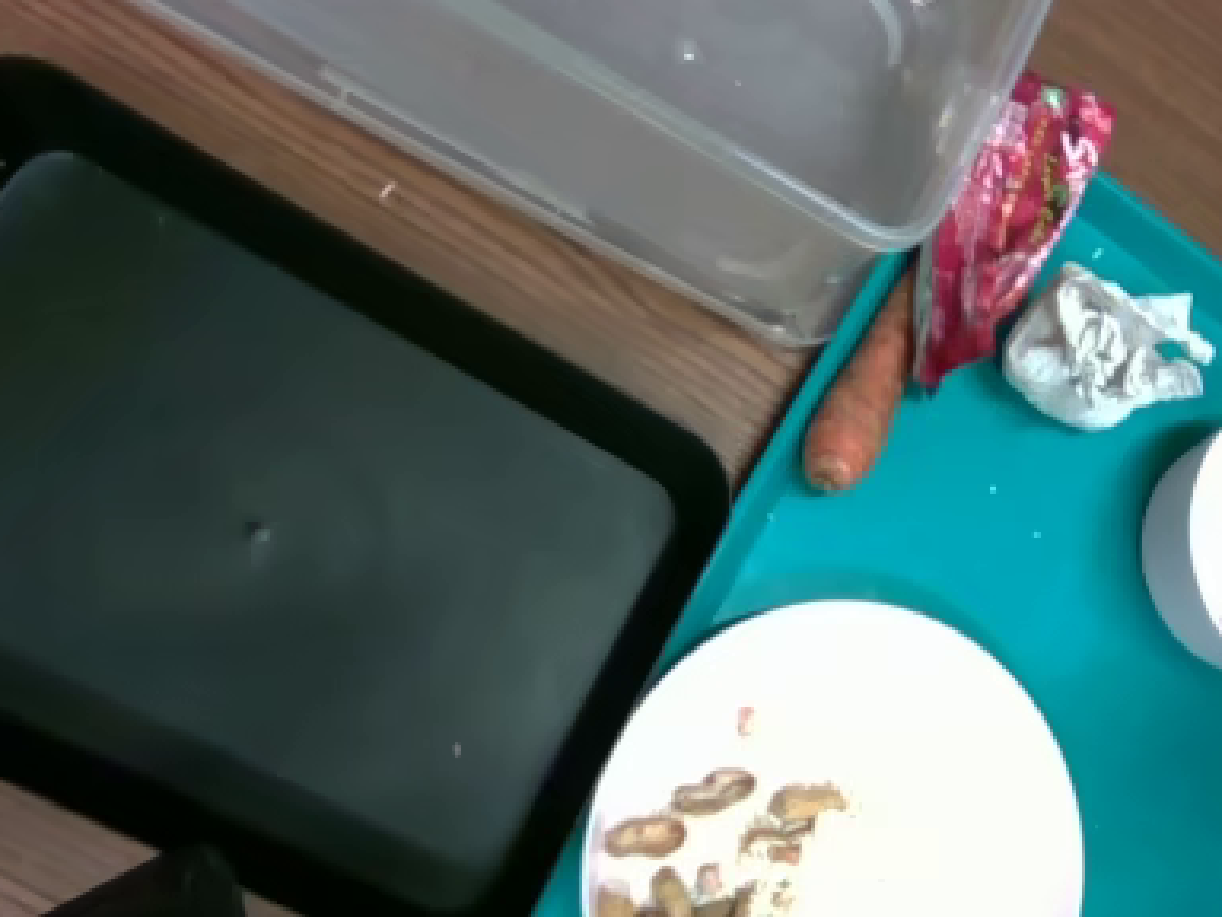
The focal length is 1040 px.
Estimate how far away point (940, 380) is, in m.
0.390
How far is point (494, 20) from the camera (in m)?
0.283
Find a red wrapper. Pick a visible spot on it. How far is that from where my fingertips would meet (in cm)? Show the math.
Where the fingertips would meet: pixel (727, 903), depth: about 9.5 cm
Red wrapper: pixel (984, 249), depth: about 40.3 cm
Ahead = object depth - fingertip depth = 40.3 - 9.5 = 30.8 cm
Right of the fingertips: about 9.7 cm
Down from the fingertips: about -14.6 cm
Distance = sqrt(ahead^2 + right^2 + down^2) = sqrt(30.8^2 + 9.7^2 + (-14.6)^2) = 35.4 cm
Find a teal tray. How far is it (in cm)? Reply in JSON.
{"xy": [984, 530], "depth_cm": 41.4}
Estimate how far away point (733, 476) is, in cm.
39.4
